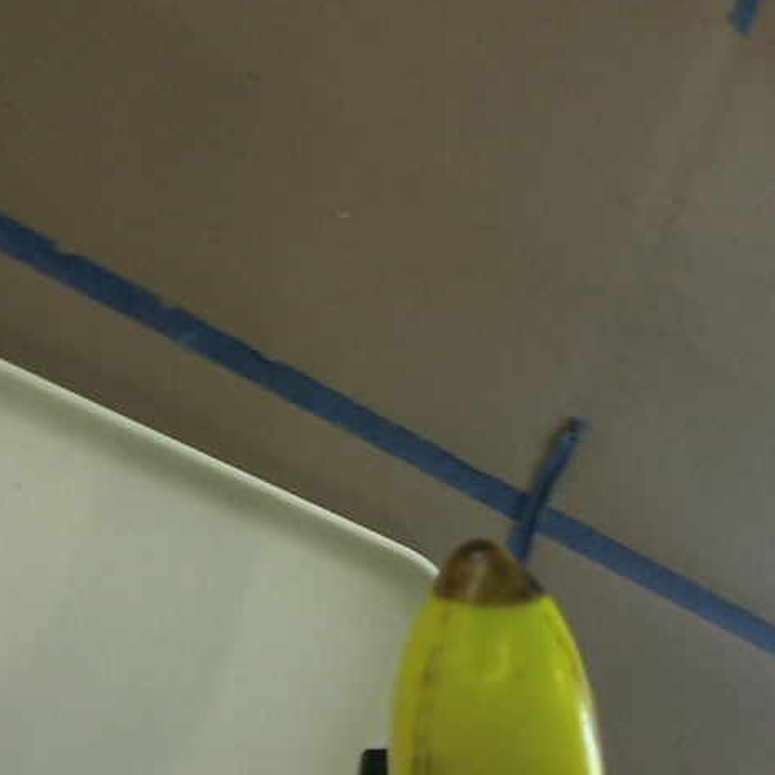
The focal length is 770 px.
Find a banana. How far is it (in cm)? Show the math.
Position in the image: (492, 692)
Opposite edges: (404, 658), (580, 658)
Size in pixels = 580 - 404 = 176 px
Physical size ≈ 3.0 cm
Distance = focal length · physical size / size in pixels = 770 · 3.0 / 176 = 13.1 cm
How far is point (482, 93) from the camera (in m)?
0.265
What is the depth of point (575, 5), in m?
0.278
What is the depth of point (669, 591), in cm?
28.0
